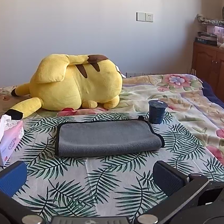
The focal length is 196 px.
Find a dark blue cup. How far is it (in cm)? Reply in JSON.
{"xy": [156, 112], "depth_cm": 62.8}
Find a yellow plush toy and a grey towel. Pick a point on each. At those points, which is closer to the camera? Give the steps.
Yellow plush toy: at (76, 85), depth ~ 76.1 cm
Grey towel: at (108, 137), depth ~ 54.6 cm
Depths: 54.6 < 76.1
Answer: grey towel
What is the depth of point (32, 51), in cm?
162.6
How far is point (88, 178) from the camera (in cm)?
41.8
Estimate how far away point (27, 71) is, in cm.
170.7
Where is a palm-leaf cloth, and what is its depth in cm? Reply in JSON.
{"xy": [89, 187], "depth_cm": 39.2}
